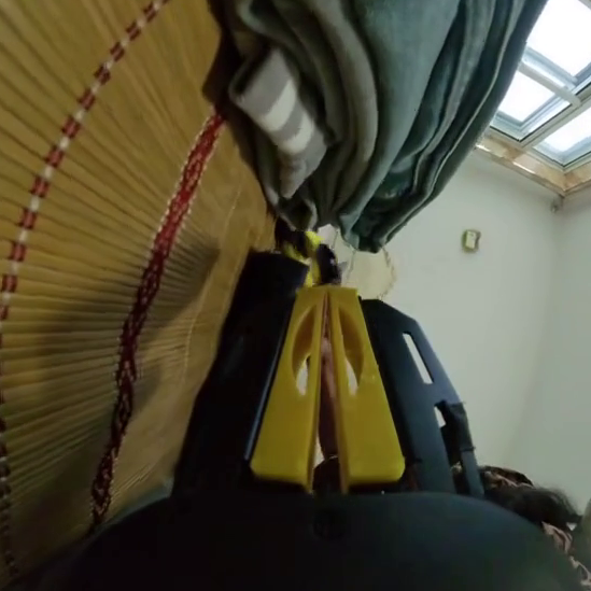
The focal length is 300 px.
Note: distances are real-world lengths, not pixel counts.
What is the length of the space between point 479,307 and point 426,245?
26.29 inches

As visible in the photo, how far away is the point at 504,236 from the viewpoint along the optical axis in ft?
7.08

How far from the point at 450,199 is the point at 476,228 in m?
0.32

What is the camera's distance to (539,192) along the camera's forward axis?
2186 millimetres

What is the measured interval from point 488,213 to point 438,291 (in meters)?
0.84

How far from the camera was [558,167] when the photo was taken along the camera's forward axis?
2059mm

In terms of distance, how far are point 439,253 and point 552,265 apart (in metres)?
1.30

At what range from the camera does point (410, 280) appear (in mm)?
2097

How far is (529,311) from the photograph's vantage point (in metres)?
2.16

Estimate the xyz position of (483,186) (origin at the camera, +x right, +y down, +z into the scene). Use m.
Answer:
(1.592, -0.928, 2.167)

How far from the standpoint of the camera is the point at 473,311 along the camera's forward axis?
2127 mm

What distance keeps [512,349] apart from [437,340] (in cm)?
79.1

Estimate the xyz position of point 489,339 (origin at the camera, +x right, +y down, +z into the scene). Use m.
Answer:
(1.564, 0.363, 2.129)

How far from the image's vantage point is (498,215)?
2.16 metres

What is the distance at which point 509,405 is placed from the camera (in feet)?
6.96

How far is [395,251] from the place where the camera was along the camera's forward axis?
2.09 metres

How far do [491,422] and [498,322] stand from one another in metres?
0.86

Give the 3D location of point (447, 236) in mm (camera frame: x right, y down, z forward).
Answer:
(1173, -458, 2136)
